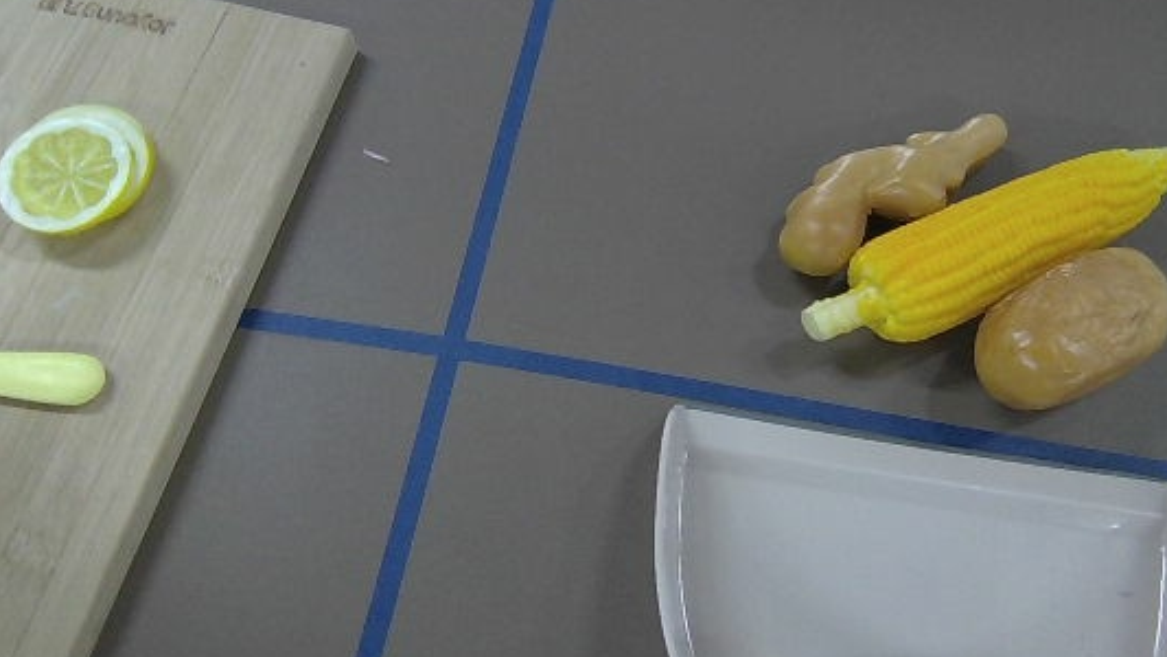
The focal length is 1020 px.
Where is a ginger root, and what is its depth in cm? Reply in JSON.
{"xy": [896, 180], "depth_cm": 47.4}
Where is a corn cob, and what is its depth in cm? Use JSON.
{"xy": [920, 279], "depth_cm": 43.7}
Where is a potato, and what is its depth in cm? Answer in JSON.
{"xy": [1091, 318], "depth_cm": 42.3}
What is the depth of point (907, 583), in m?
0.426
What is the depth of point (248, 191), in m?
0.472
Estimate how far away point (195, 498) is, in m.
0.428
